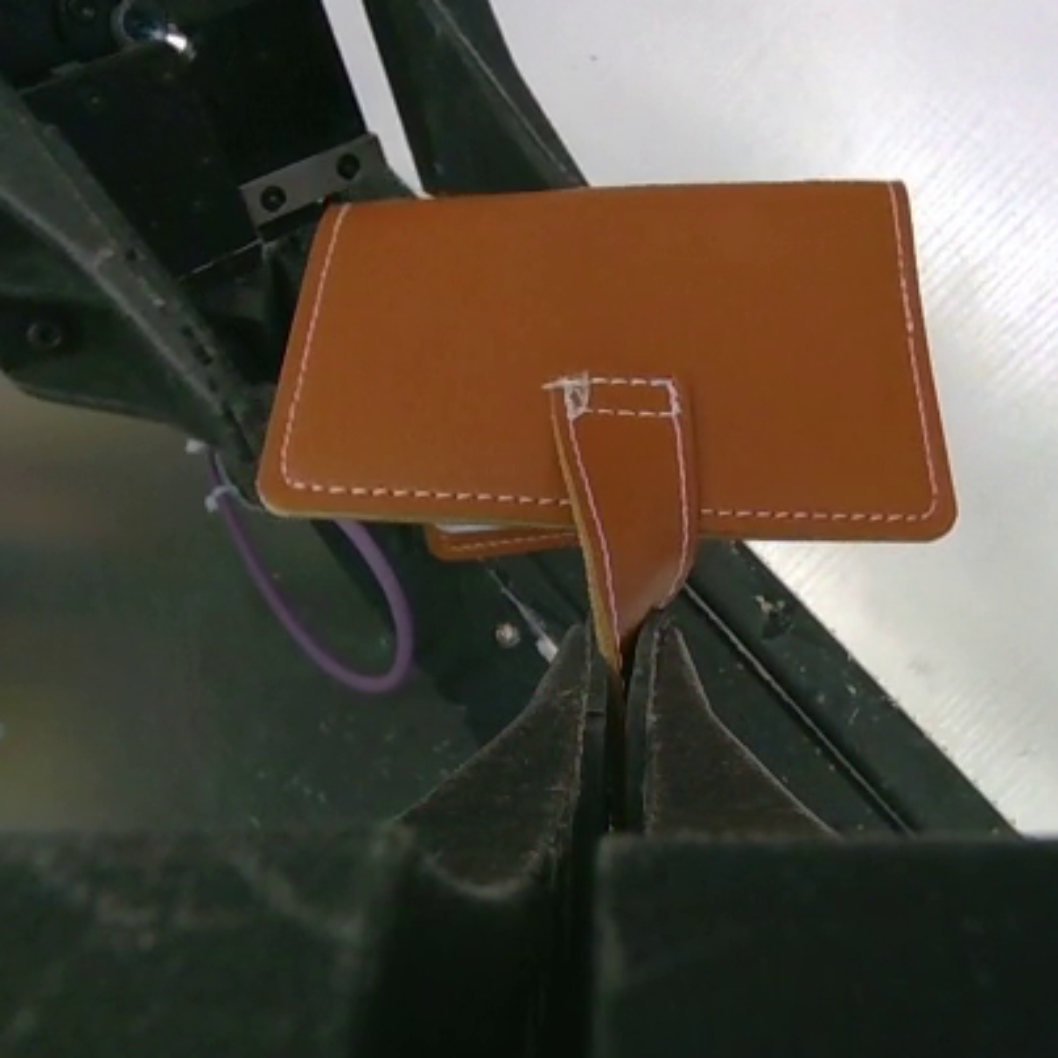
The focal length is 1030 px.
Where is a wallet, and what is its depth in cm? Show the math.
Location: (628, 374)
Edges: (266, 446), (934, 406)
Span in the image = sqrt((934 - 266)^2 + (446 - 406)^2) = 669 px
True span: about 10.2 cm
Distance from the camera = focal length * true span / span in the image = 1030 * 10.2 / 669 = 15.7 cm
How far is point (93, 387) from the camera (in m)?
0.197
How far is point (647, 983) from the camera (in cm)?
3.1
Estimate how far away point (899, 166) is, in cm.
42.5
